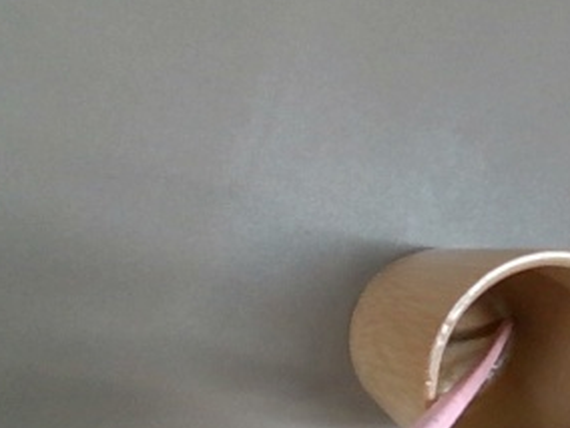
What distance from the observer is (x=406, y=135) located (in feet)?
1.087

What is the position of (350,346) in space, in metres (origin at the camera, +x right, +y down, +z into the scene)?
(0.027, 0.055, 0.321)

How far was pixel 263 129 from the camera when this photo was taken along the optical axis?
32.7 centimetres

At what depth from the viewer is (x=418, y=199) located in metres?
0.331

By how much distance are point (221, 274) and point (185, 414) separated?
59 mm

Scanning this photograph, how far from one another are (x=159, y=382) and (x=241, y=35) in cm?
14.5

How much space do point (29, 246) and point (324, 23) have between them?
0.148 metres

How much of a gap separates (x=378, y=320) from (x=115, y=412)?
4.62 inches

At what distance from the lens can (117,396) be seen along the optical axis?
0.319 metres

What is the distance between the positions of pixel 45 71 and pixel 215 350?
12.8cm

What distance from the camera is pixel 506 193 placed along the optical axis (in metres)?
0.334

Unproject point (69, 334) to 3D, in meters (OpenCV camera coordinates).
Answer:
(-0.084, 0.048, 0.319)

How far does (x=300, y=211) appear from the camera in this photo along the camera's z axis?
1.072 feet

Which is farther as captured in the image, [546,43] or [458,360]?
[546,43]

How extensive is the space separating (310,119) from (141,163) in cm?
7.0

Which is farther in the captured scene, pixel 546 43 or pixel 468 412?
pixel 546 43

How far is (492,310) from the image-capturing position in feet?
1.034

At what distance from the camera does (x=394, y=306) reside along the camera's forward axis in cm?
26.3

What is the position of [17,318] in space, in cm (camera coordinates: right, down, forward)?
(-10.3, 4.1, 31.7)

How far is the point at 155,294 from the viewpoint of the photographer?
0.321 metres

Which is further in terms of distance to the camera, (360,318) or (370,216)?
(370,216)
